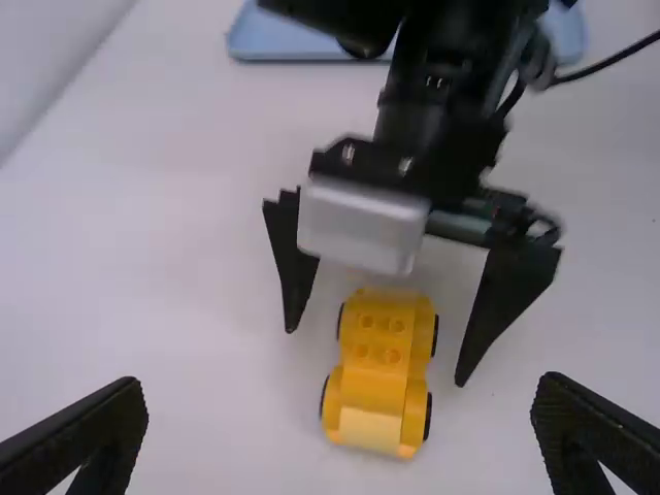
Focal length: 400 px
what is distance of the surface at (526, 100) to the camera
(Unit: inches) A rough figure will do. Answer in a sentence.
The surface at (526, 100) lies at roughly 14 inches from the camera.
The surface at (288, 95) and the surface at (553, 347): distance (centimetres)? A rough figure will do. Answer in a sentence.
The surface at (288, 95) and the surface at (553, 347) are 33 centimetres apart.
